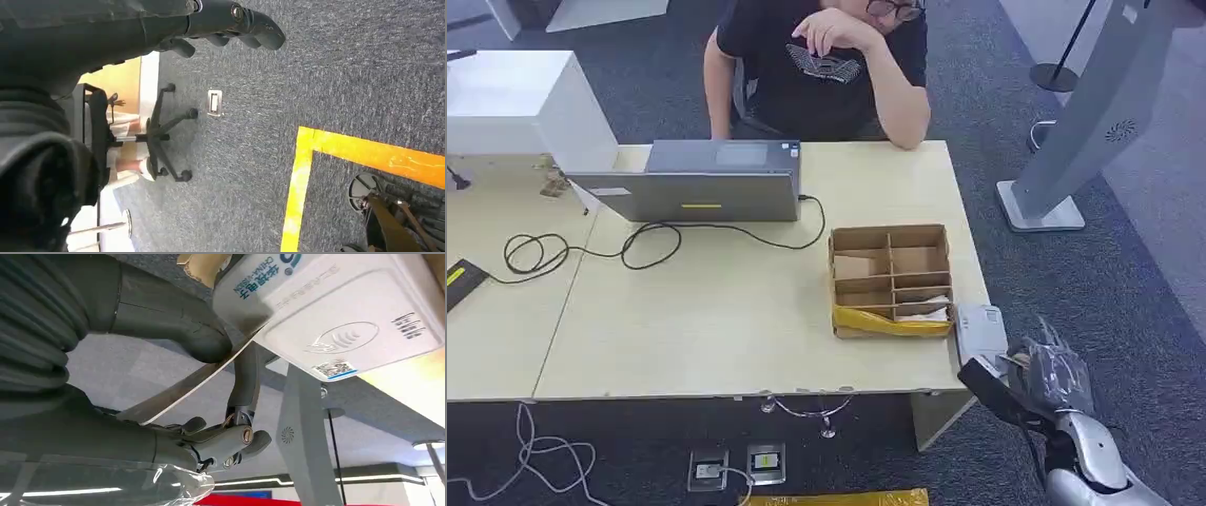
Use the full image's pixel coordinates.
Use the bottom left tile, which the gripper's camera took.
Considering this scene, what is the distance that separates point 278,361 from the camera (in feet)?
4.608

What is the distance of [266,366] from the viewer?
147.4 cm

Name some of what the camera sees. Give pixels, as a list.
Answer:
- thin pale card (194,384)
- sensor (336,317)
